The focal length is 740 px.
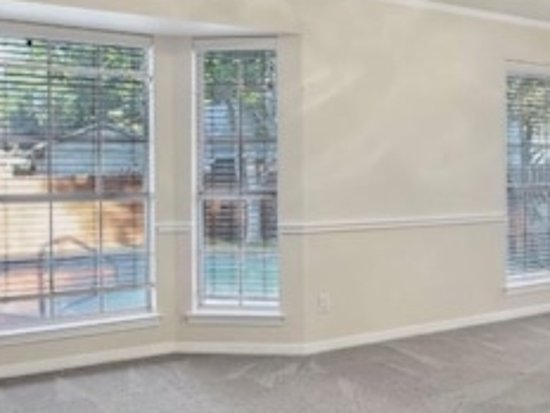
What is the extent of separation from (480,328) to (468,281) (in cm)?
39

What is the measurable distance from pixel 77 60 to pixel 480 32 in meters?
2.95

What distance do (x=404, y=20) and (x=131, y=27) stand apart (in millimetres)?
1891

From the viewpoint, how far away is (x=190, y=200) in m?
5.40

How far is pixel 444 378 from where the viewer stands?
441 centimetres

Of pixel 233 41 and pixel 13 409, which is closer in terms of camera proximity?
pixel 13 409

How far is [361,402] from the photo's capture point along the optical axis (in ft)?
13.4

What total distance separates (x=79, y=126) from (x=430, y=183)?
2467 mm

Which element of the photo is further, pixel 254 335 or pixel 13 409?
pixel 254 335

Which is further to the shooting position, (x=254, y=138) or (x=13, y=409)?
(x=254, y=138)

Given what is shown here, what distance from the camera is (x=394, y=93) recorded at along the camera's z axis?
5.40 meters

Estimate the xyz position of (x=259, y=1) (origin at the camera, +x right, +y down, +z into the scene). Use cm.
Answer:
(-7, -136, 500)

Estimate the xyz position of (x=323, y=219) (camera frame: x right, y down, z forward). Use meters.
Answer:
(0.36, 0.09, 5.20)

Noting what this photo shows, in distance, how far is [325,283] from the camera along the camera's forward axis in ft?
17.1

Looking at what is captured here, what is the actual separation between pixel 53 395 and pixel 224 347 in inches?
45.0

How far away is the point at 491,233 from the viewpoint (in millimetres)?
5828

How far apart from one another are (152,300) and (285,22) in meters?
2.10

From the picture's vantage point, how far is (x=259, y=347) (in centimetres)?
522

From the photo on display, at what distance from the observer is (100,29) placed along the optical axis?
17.0ft

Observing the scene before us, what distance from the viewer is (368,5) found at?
5.28 m

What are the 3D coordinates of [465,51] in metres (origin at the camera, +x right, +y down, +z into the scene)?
(1.51, -1.24, 5.66)
